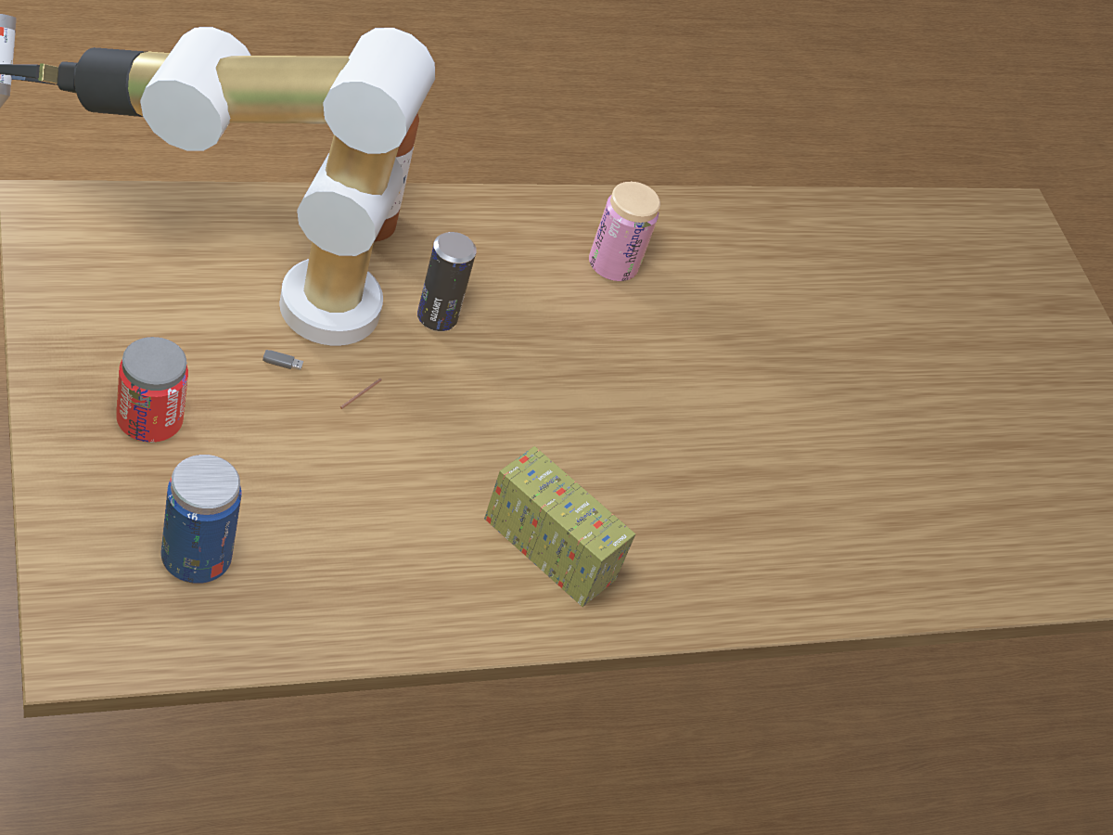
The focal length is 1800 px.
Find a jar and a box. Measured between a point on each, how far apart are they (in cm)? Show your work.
Jar: at (151, 390), depth ≈ 201.0 cm
Box: at (558, 525), depth ≈ 202.4 cm
Gap across the image ≈ 48.0 cm
Depth gap = 202.4 − 201.0 = 1.4 cm
Total distance = √(gap across the image² + depth gap²) = √(48.0² + 1.4²) = 48.0 cm
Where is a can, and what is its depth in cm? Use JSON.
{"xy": [446, 281], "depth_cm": 222.1}
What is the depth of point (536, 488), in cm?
204.6
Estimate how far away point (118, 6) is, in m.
3.890
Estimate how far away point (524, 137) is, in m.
3.914
